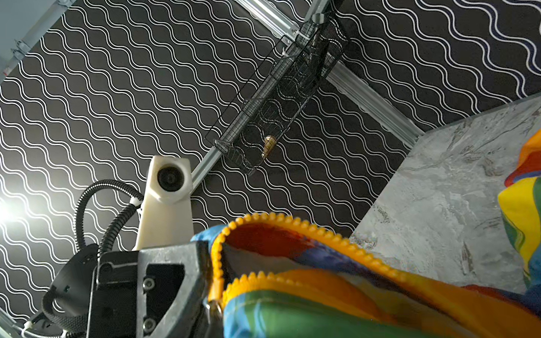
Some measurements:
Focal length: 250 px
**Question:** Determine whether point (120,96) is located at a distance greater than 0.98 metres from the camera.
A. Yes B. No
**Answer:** B. No

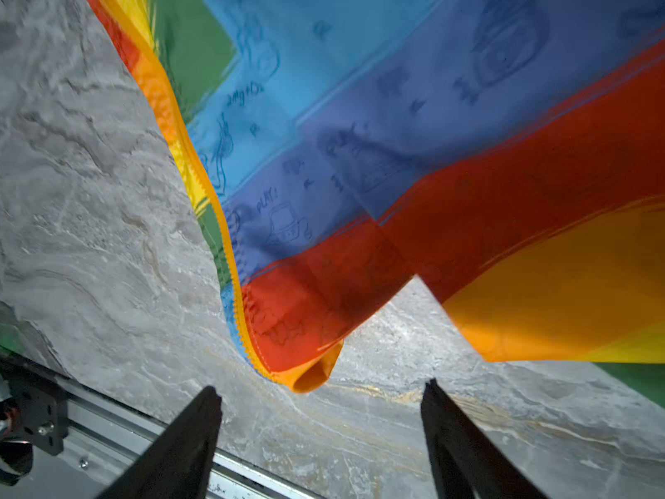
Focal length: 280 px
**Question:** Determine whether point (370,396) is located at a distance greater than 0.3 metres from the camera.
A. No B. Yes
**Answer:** A. No

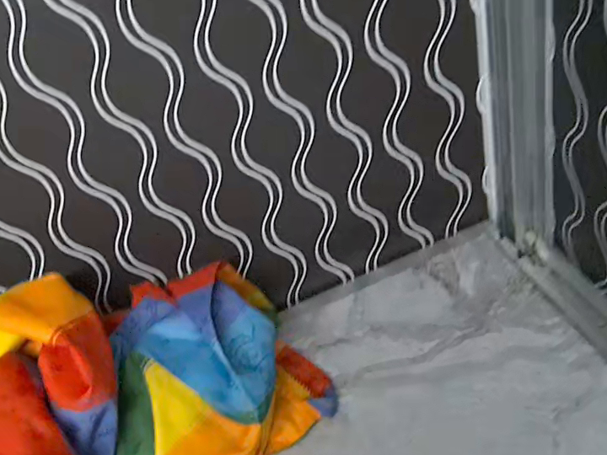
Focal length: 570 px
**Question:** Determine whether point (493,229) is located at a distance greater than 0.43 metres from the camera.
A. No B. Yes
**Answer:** B. Yes

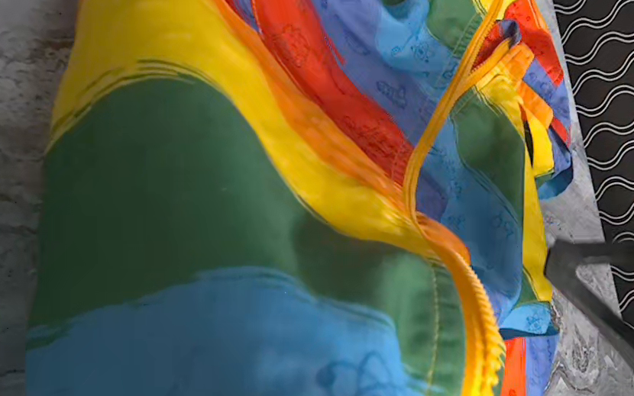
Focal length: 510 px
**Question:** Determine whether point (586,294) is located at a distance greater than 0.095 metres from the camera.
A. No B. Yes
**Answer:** B. Yes

